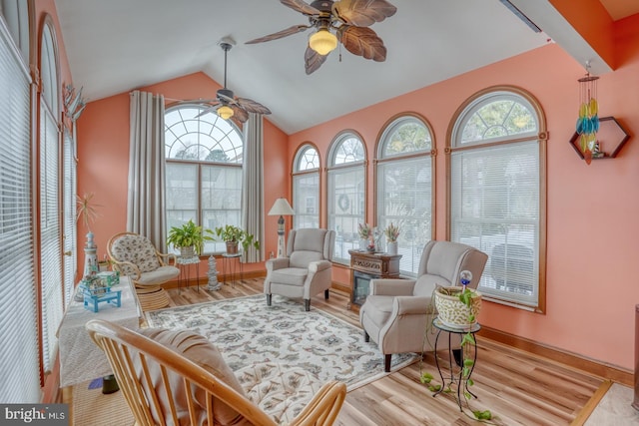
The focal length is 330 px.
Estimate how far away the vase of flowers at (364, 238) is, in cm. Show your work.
Edges: (363, 222), (366, 251)
Actual span ~ 39.5 cm
Span in the image = sqrt((366 - 363)**2 + (251 - 222)**2) = 29 px
Depth = focal length * actual span / span in the image = 330 * 39.5 / 29 = 449.5 cm
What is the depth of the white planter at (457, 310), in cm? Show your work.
Edges: (434, 306), (480, 306)
Actual span ~ 30.9 cm
Span in the image = 480 - 434 = 46 px
Depth = focal length * actual span / span in the image = 330 * 30.9 / 46 = 221.7 cm
